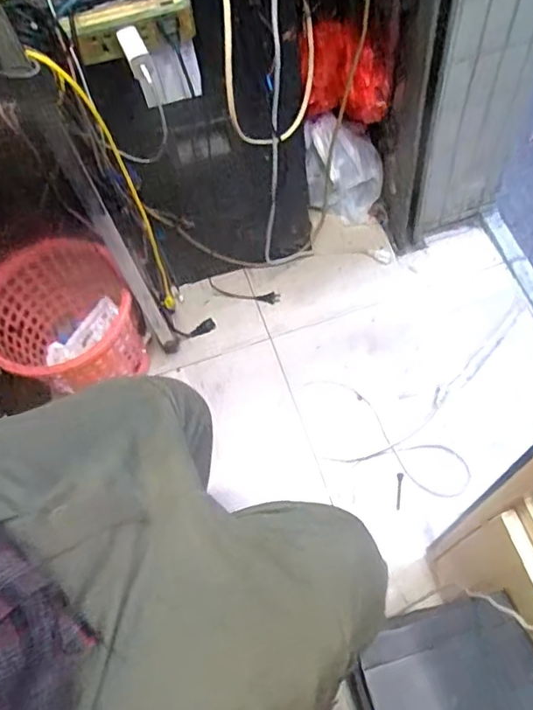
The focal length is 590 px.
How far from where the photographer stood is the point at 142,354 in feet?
4.05

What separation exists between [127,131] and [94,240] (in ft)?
0.87

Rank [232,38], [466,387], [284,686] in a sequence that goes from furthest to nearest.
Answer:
[466,387]
[232,38]
[284,686]

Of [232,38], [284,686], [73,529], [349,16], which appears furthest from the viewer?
[349,16]

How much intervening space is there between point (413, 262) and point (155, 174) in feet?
2.05

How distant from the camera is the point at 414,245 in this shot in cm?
139.0

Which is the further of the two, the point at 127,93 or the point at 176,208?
the point at 176,208

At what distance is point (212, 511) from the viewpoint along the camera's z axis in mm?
605

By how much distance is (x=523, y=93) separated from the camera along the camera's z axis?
110.7 centimetres

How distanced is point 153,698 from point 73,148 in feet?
2.46

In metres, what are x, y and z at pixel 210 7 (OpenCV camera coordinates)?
(-0.072, -0.456, 0.794)

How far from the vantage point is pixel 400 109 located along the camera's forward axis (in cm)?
113.8

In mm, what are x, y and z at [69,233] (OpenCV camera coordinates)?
(-376, -234, 1168)

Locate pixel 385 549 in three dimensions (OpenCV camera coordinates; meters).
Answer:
(0.221, 0.362, 1.064)

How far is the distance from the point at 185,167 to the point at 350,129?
412mm

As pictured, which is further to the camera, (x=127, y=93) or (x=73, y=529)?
(x=127, y=93)

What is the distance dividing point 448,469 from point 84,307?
81.9 centimetres

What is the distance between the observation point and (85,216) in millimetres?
1154

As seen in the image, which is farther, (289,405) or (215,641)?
(289,405)

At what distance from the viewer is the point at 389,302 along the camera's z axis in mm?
1302

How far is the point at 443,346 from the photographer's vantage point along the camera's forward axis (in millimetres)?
1239

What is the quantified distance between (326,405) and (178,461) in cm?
61.2

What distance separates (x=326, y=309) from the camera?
130.1 cm
